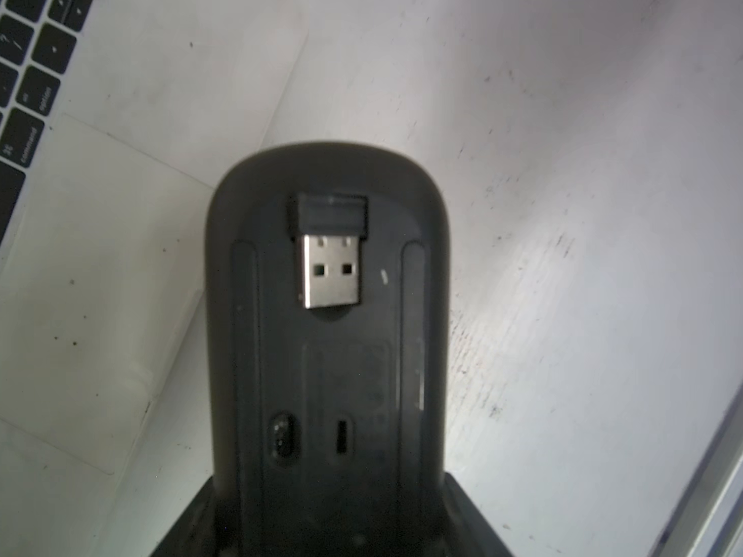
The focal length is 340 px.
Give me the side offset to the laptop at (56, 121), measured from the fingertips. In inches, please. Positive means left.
+5.0
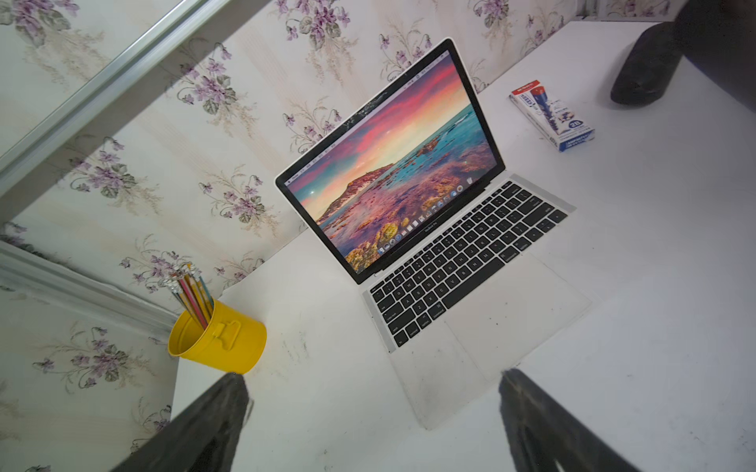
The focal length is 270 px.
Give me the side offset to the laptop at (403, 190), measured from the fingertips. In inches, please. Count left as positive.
-1.7
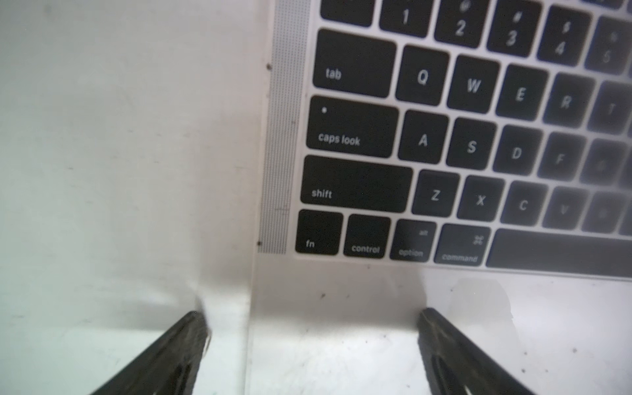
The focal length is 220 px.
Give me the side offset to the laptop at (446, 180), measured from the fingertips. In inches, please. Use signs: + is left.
-2.0
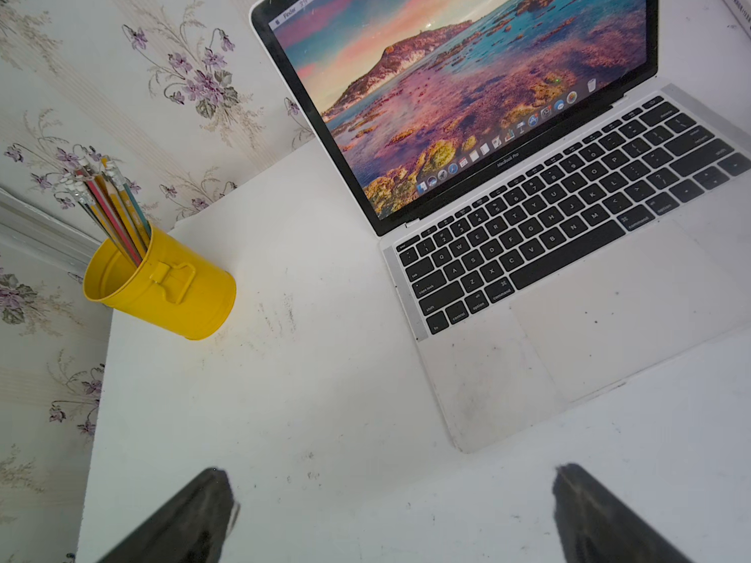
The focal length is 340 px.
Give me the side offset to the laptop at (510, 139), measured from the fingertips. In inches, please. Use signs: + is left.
-4.5
